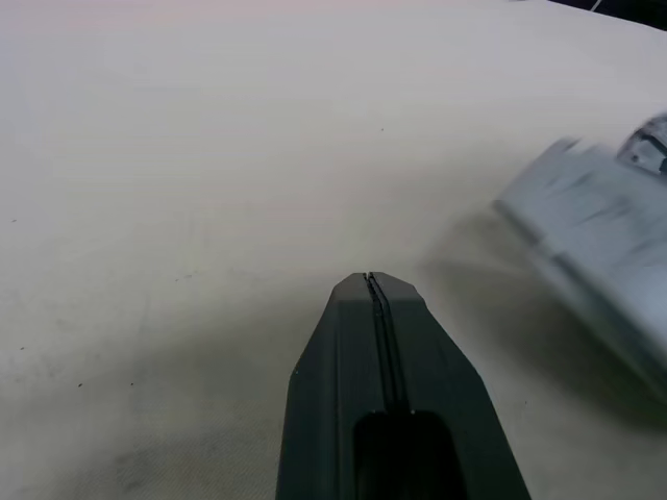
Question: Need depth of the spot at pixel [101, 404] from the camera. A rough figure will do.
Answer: Approximately 12 cm.

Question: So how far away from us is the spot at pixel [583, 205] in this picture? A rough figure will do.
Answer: About 12 cm from the camera.

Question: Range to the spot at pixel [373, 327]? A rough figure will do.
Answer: The camera is 7 cm from the spot at pixel [373, 327].

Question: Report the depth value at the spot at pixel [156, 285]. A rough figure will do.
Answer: The spot at pixel [156, 285] sits about 15 cm away.

